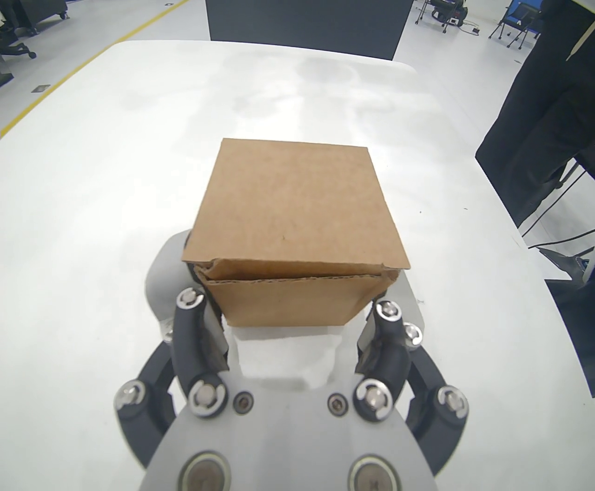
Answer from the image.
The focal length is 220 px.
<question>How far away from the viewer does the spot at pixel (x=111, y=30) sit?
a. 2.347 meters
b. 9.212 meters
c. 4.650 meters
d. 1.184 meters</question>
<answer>a.</answer>
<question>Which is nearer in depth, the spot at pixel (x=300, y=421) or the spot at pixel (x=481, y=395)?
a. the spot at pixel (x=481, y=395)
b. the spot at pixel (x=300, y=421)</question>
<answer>b.</answer>
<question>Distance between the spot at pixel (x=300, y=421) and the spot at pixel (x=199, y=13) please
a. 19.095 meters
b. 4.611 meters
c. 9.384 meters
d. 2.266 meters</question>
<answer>b.</answer>
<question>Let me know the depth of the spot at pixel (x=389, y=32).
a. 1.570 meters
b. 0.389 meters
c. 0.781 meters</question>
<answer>c.</answer>
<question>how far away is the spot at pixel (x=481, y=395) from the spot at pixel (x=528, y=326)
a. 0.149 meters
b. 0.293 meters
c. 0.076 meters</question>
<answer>c.</answer>
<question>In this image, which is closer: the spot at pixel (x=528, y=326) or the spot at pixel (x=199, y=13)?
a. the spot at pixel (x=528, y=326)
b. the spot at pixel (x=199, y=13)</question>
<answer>a.</answer>
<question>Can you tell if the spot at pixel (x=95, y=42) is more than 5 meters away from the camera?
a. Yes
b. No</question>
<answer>b.</answer>
